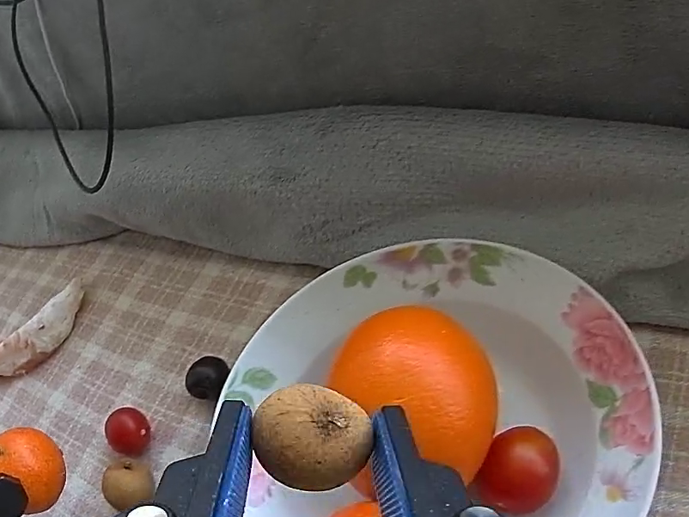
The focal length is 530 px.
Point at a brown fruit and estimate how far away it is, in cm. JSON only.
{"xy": [314, 437], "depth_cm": 11.1}
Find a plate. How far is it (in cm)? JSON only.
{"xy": [620, 481], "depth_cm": 15.7}
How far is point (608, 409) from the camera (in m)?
0.18
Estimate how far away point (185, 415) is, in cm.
26.7
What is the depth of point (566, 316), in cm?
20.5
